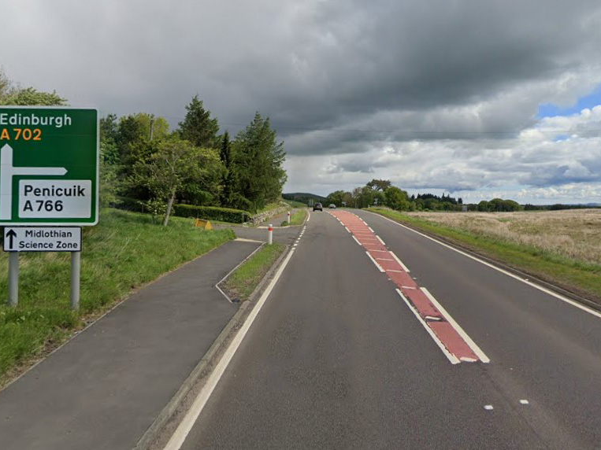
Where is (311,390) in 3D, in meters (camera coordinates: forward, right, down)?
(4.95, 0.13, 1.86)

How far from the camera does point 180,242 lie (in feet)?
56.5

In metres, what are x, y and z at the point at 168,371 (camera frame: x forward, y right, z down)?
(5.38, -1.58, 1.77)

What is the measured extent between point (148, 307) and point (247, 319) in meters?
2.05

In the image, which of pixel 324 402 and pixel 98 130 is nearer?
pixel 324 402

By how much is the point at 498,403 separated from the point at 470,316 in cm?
379

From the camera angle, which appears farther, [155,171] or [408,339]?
[155,171]

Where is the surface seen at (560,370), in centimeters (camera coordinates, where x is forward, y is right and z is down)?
(548, 328, 183)

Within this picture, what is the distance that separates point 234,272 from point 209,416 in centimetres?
834

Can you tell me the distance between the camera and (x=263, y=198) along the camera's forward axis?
46.6 m

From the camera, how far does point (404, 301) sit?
9505 mm

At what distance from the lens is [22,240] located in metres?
7.74

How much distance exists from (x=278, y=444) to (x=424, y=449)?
4.10 feet

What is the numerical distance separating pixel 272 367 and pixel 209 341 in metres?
1.30

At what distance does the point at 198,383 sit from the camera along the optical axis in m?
5.18

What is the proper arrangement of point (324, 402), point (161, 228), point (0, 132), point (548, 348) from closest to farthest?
point (324, 402) < point (548, 348) < point (0, 132) < point (161, 228)

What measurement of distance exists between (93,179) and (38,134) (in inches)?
46.1

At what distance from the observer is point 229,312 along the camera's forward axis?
27.2 feet

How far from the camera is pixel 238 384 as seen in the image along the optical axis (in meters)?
5.15

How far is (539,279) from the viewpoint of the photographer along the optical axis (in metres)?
12.1

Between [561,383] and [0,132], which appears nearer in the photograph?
[561,383]

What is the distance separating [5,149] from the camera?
7758mm

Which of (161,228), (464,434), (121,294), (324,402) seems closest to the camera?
(464,434)
